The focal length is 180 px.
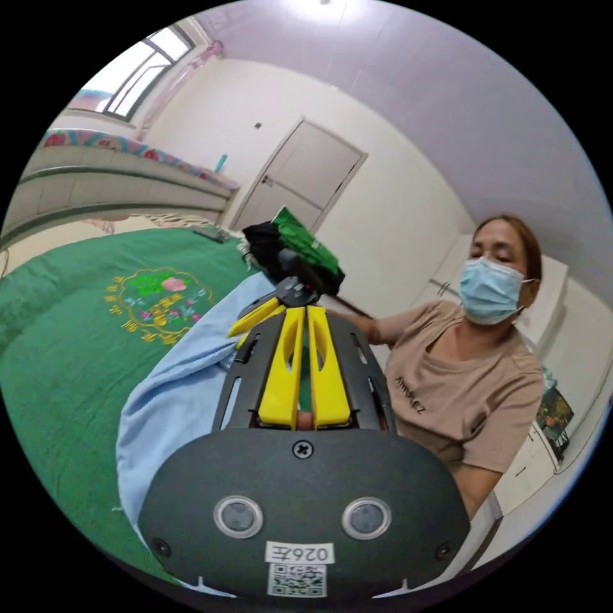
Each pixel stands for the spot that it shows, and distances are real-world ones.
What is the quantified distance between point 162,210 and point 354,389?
1938 mm

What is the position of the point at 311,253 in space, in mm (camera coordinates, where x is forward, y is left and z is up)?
(941, -16, 322)

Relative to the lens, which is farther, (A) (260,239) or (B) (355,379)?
(A) (260,239)

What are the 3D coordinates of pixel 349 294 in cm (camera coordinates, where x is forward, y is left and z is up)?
(315.3, -72.4, 33.5)

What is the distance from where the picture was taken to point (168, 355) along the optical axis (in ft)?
0.790

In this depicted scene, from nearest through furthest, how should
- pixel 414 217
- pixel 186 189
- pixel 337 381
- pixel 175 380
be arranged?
pixel 337 381 → pixel 175 380 → pixel 186 189 → pixel 414 217

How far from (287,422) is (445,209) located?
13.150 feet

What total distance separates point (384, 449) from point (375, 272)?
3243 mm

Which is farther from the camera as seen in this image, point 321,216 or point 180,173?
point 321,216

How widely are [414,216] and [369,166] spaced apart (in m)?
1.126

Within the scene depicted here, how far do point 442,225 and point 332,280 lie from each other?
3269 millimetres

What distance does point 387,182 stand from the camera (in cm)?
226.7

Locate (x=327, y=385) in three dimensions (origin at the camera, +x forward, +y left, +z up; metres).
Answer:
(0.074, -0.008, -0.031)

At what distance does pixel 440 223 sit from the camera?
8.478 feet

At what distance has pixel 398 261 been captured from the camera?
290.0 centimetres

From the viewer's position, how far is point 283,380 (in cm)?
7.5

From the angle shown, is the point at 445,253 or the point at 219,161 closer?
the point at 219,161

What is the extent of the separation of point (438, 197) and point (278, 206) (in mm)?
2857

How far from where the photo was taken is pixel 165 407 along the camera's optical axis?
0.181 m

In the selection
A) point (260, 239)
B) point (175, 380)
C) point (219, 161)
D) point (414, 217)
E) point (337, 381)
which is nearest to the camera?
point (337, 381)

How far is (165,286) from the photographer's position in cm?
38.5

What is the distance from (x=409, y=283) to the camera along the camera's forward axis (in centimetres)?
311.3

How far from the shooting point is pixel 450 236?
2697 millimetres
